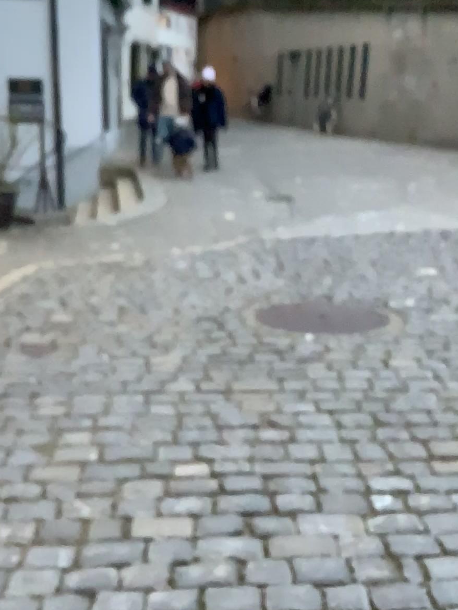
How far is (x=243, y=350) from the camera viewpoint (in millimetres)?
4146

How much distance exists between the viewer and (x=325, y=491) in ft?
8.97

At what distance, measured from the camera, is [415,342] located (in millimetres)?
4299

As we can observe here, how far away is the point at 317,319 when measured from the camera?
15.5 feet

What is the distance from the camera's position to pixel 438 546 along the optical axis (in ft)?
7.85

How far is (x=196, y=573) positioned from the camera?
89.6 inches

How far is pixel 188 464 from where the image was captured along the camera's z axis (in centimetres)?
293

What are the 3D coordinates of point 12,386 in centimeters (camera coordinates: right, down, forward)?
(-93, 35, 368)

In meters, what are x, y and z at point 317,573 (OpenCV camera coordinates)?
(0.24, 0.71, 2.27)

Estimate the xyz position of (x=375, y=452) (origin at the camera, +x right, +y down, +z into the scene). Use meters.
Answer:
(0.52, 0.52, 3.01)

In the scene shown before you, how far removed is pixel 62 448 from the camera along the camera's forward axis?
3045mm

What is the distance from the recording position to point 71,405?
3.44 metres
